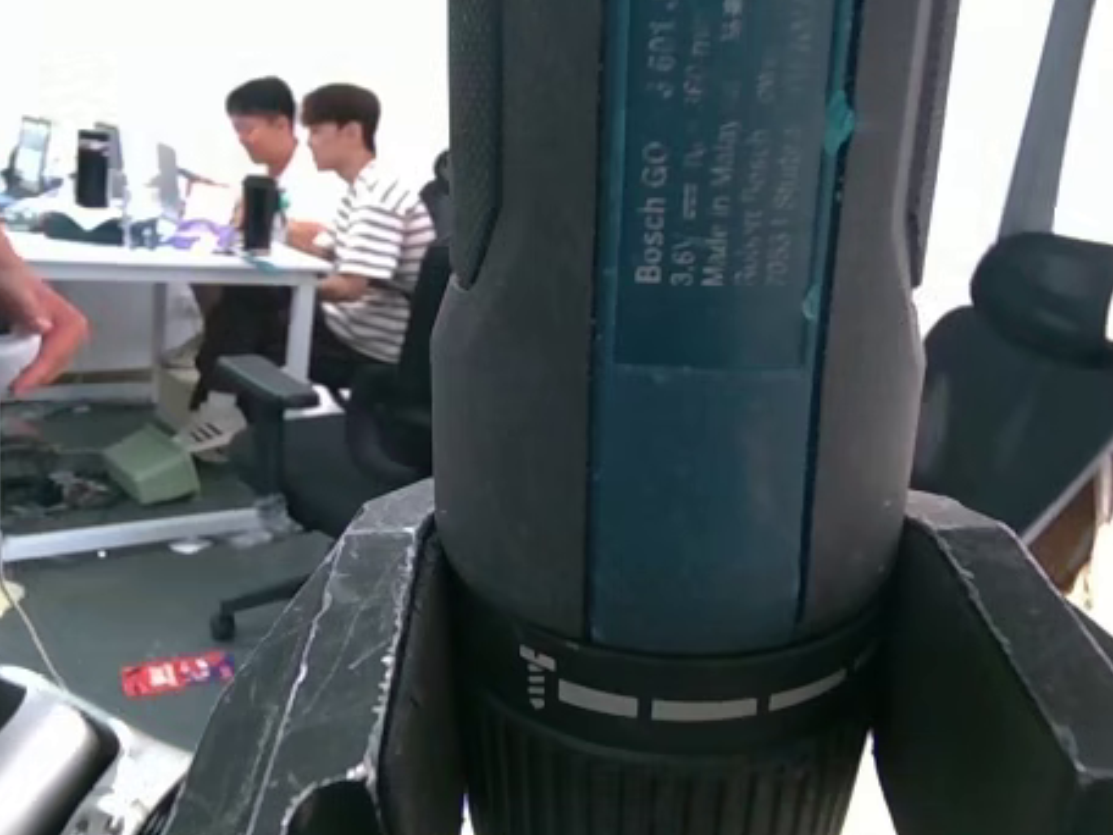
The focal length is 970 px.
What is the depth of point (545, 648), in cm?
7.1
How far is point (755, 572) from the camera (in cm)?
6.8
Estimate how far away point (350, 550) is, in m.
0.076
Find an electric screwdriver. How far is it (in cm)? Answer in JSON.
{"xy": [701, 30], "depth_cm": 5.8}
